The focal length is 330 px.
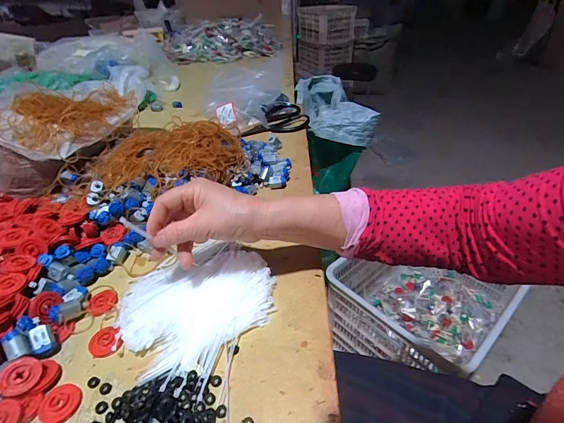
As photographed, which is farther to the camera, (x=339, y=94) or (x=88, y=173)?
(x=339, y=94)

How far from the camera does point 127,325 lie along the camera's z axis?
0.334m

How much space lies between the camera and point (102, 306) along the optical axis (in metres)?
0.369

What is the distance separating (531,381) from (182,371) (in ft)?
3.563

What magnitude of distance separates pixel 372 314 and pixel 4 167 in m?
0.813

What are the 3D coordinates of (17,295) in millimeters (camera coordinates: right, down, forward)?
(-281, 90, 350)

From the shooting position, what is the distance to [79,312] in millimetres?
358

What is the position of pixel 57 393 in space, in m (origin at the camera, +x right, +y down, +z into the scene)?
(-0.201, 0.163, 0.297)

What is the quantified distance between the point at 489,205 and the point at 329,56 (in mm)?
2463

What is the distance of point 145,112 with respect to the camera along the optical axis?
836 mm

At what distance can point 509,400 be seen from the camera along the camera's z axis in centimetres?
38.7

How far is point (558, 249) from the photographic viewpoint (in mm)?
270

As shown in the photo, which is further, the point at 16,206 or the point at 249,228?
the point at 16,206

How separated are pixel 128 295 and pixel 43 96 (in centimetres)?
40.9

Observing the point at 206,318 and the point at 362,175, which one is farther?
the point at 362,175

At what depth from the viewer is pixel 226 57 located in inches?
52.14

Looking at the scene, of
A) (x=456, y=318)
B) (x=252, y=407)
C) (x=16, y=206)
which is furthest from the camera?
(x=456, y=318)

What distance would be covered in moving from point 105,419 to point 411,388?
1.239 feet

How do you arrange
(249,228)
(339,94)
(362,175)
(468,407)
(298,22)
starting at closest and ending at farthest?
(249,228) < (468,407) < (339,94) < (362,175) < (298,22)

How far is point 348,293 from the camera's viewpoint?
88.2 centimetres

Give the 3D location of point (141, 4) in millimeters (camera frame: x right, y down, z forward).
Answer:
(-753, -1107, 1751)

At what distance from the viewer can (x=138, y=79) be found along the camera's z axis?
0.600 meters

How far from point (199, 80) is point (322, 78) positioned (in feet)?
1.431
